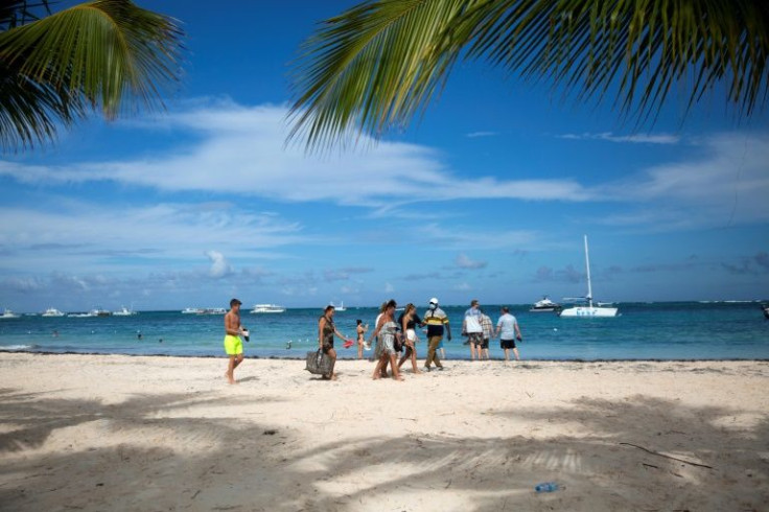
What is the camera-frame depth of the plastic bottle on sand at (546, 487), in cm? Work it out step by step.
Edge pixels: (534, 488), (559, 486)
True span across the line of sight ≈ 21.8 cm
Span in the image = sqrt((559 - 534)^2 + (488 - 486)^2) = 25 px
Focal length ≈ 540 px
Distance from the camera = focal length * true span / span in the image = 540 * 21.8 / 25 = 470.9 cm
